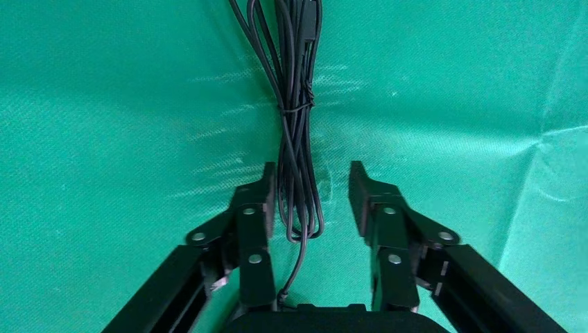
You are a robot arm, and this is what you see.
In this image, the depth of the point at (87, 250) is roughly 6.3 in.
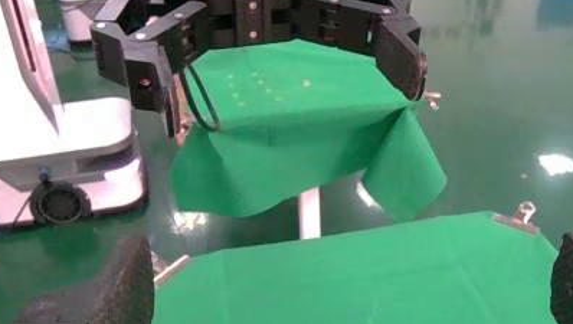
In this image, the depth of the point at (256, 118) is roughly 51.9 in.
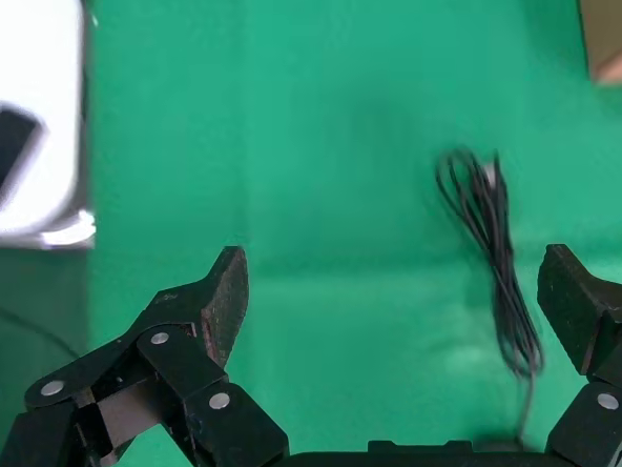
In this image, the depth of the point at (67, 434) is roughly 3.3 in.
